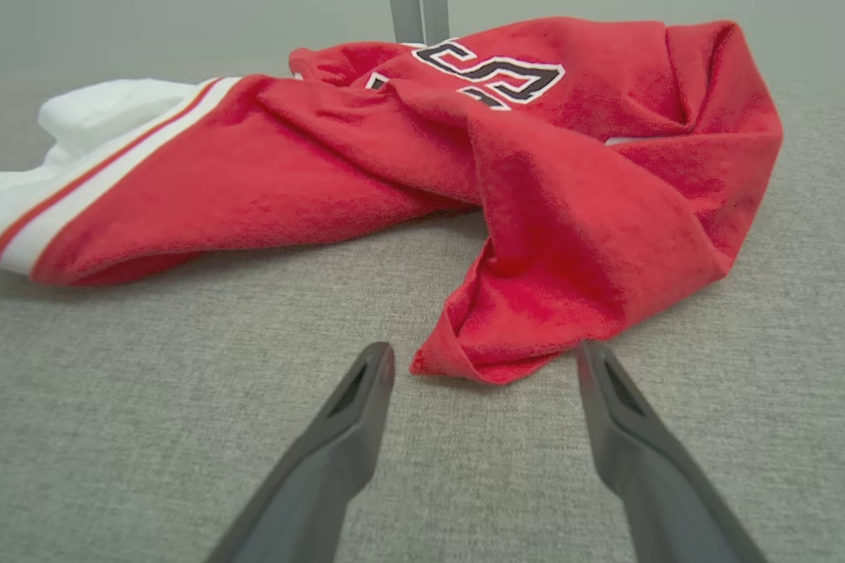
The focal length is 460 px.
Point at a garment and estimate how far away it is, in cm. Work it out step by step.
Pixel: (657, 102)
Edges: (1, 266), (770, 169)
Span in pixels = sqrt((770 - 1)^2 + (266 - 169)^2) = 775 px
True span: about 26.6 cm
Depth = focal length * true span / span in pixels = 460 * 26.6 / 775 = 15.8 cm
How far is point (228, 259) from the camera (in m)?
0.18
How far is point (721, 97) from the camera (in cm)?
15.2
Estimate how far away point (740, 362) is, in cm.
14.4
